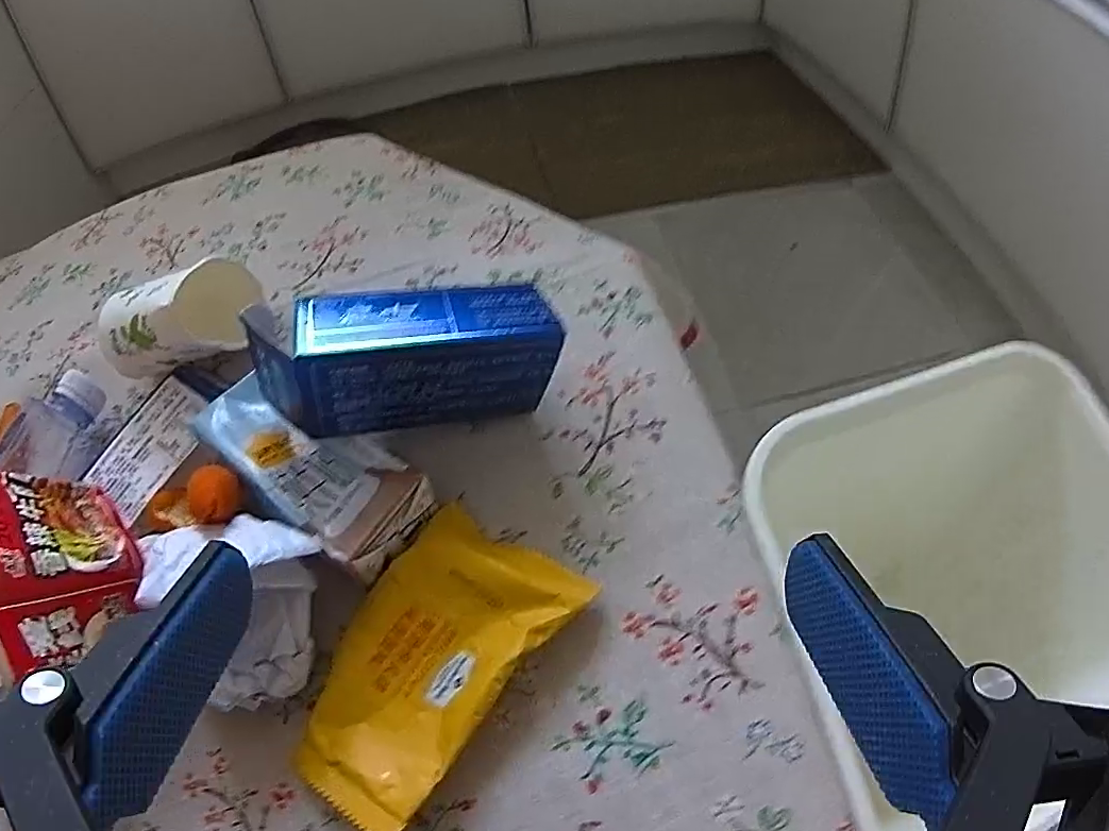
Once the picture is given a quarter turn to the left, is the yellow snack packet seen at (x=427, y=653) positioned lower or higher than the paper cup seen at (x=168, y=321)?
Higher.
Scanning the image right to left, which of the paper cup seen at (x=168, y=321) or the yellow snack packet seen at (x=427, y=653) would the arm reach last?
The paper cup.
If you swept your eyes down from the top edge of the picture, which of the paper cup seen at (x=168, y=321) or the yellow snack packet seen at (x=427, y=653) would you come to first?
The paper cup.
If the photo is cropped starting at the upper edge, would the paper cup seen at (x=168, y=321) be removed before the yellow snack packet seen at (x=427, y=653)?
Yes.
Suppose two copies of the blue box seen at (x=374, y=359) slid sideways at the same speed in opposite directions. Which way, left or right, is the one that exits the photo last going?
Right.
